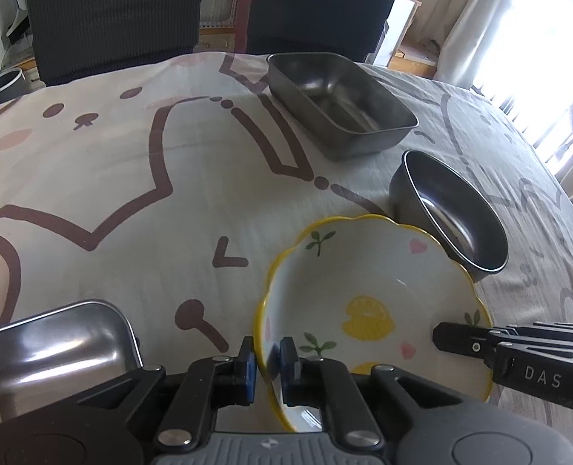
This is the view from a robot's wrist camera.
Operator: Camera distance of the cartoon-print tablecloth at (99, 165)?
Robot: 22.2 centimeters.
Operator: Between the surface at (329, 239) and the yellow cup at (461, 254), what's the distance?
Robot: Yellow cup not visible.
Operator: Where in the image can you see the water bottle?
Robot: Not in the image.
